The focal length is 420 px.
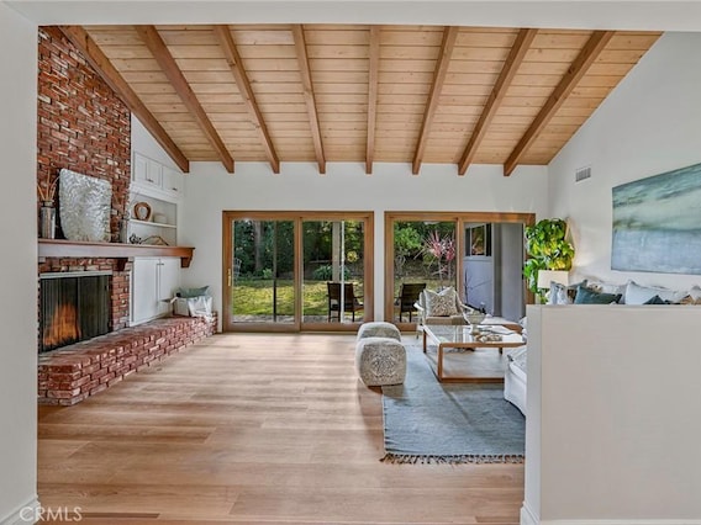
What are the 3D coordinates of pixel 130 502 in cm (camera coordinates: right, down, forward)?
(-111, 122, 217)

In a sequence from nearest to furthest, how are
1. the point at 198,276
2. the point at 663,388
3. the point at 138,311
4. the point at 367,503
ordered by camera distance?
1. the point at 663,388
2. the point at 367,503
3. the point at 138,311
4. the point at 198,276

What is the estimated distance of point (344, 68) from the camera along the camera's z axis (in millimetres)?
4759

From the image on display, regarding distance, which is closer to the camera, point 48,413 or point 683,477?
point 683,477

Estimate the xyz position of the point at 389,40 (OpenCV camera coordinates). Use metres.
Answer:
(0.40, -2.27, 4.29)

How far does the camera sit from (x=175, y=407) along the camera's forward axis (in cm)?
351

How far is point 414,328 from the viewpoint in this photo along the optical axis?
6906mm

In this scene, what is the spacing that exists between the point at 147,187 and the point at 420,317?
14.3ft

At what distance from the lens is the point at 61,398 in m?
3.57

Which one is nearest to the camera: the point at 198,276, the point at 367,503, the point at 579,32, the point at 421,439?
the point at 367,503

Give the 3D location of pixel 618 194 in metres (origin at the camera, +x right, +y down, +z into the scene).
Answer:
(3.16, -0.80, 4.85)

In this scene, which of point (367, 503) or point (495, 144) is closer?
point (367, 503)

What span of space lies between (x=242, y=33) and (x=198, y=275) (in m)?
3.90

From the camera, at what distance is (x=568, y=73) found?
4.64 metres

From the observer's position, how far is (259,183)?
22.7ft

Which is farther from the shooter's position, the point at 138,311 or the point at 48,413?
the point at 138,311

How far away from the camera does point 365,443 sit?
2.81m

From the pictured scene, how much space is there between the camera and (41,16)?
1.93 metres

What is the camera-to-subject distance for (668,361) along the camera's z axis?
1.75 meters

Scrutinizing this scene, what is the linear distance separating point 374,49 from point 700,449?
13.4ft

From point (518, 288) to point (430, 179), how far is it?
7.80ft

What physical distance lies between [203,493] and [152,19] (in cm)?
235

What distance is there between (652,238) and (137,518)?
4837 millimetres
